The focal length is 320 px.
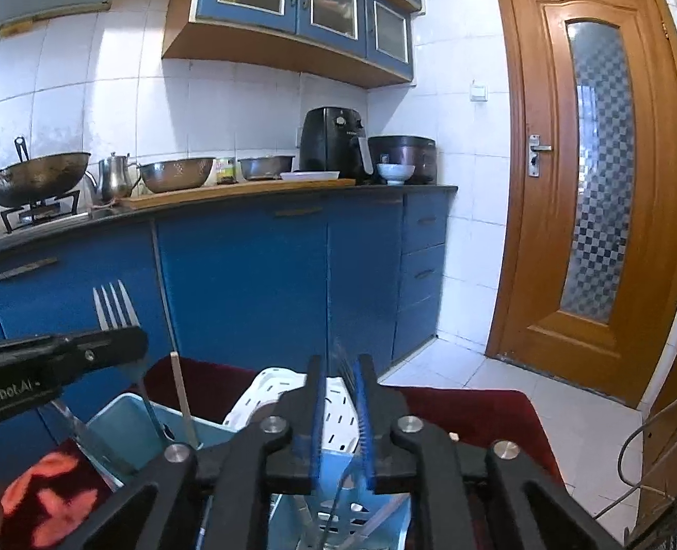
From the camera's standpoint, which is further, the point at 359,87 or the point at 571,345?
the point at 359,87

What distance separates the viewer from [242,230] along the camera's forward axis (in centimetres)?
69.7

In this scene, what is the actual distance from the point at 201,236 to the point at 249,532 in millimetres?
659

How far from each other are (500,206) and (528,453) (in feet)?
3.984

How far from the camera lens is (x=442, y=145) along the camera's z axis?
1.369 meters

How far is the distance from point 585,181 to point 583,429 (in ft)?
3.240

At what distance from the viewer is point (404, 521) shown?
0.398 ft

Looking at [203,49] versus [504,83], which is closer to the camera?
[203,49]

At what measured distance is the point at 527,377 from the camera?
1.229 meters

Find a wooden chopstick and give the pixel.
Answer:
(180, 393)

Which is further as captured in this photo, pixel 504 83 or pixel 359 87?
pixel 359 87

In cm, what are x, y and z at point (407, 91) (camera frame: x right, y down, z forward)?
(35.4, -94.4, 140.0)

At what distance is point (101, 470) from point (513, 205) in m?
1.455

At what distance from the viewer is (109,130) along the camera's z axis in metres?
0.767

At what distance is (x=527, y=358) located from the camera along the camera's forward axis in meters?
1.267

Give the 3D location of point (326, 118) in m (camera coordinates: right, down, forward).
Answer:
(-0.042, -0.567, 1.052)

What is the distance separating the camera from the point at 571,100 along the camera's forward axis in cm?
87.5

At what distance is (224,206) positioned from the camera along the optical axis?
0.650 metres
